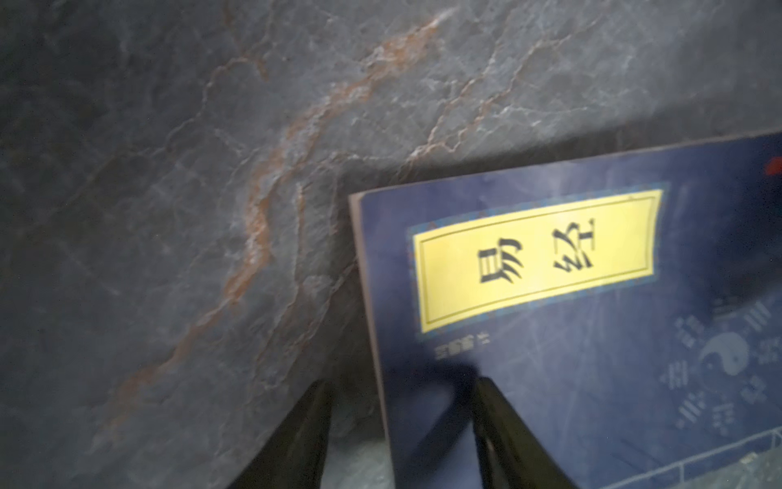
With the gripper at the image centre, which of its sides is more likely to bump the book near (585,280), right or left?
right
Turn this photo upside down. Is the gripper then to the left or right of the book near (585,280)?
right
